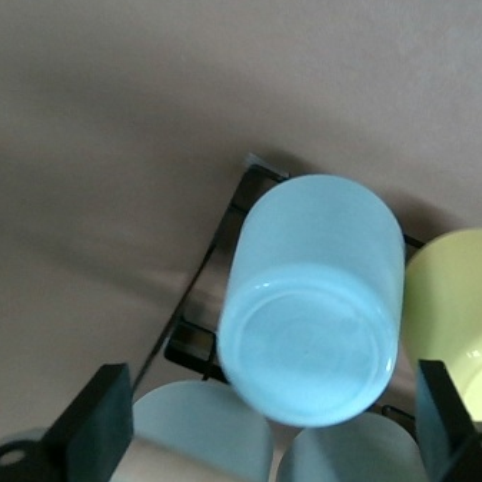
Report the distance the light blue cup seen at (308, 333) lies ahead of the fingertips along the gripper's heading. 0.031m
